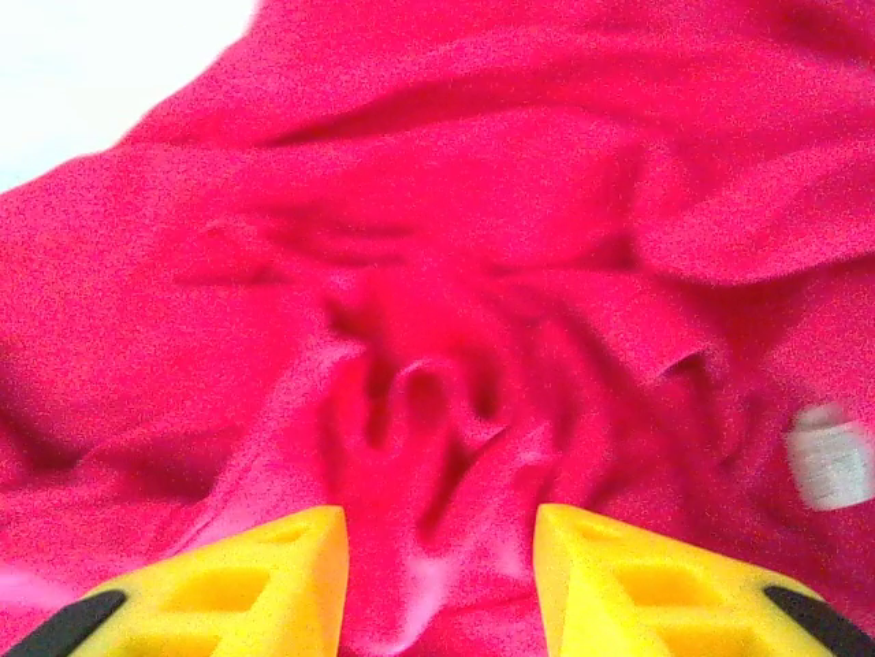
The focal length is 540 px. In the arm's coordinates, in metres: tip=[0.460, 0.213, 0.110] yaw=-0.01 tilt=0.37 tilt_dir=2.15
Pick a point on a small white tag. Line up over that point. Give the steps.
Small white tag: at (830, 467)
Spot straight below the gripper: (492, 405)
Offset right in the picture ≈ 0.100 m
Offset up in the picture ≈ -0.018 m
Picture right, in the arm's axes = (cos(yaw), sin(yaw)) = (cos(-0.01), sin(-0.01)) = (1.000, -0.010)
Picture up, in the arm's axes = (-sin(yaw), cos(yaw)) = (0.010, 1.000)
Move = offset right × picture right + offset up × picture up = 0.100 × (1.000, -0.010) + (-0.018) × (0.010, 1.000) = (0.100, -0.019) m
Goal = tip + move = (0.460, 0.213) + (0.100, -0.019) = (0.560, 0.194) m
Length of the move = √(0.100² + (-0.019)²) = 0.102 m
Lined up already (within 0.02 m)? 0.102 ≥ 0.02, so no
